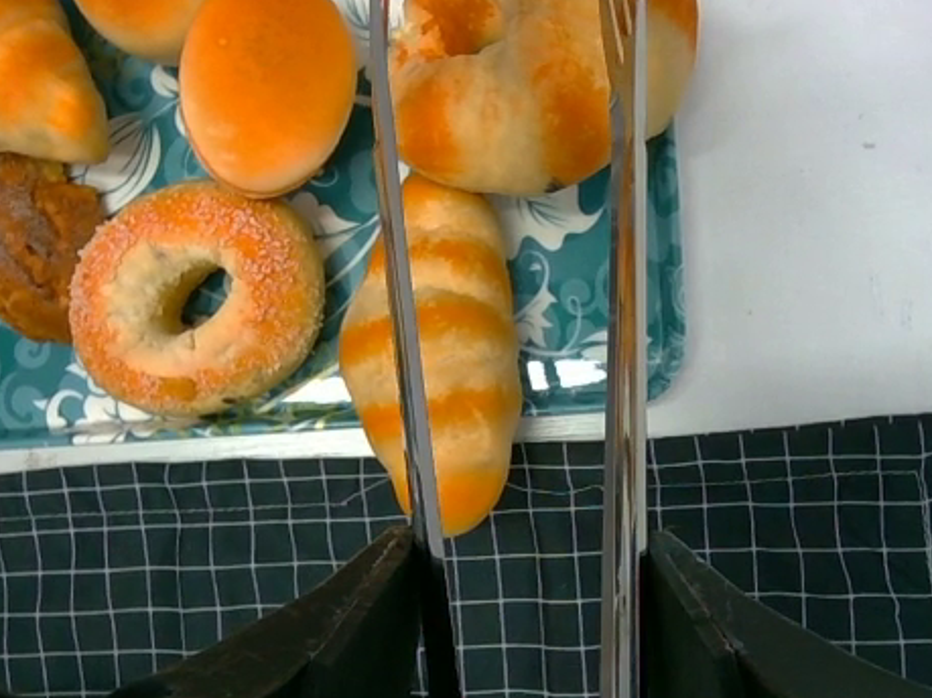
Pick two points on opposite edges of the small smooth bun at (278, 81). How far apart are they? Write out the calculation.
Actual span ~ 5.8 cm
Opposite edges: (179, 81), (356, 81)
Span in the image = 356 - 179 = 177 px
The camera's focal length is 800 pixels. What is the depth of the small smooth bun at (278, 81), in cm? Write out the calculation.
Distance = focal length * actual span / span in the image = 800 * 5.8 / 177 = 26.2 cm
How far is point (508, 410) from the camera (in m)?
0.269
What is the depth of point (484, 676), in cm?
30.4
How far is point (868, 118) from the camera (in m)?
0.288
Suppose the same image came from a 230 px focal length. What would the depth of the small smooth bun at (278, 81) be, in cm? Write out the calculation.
Distance = focal length * actual span / span in the image = 230 * 5.8 / 177 = 7.5 cm
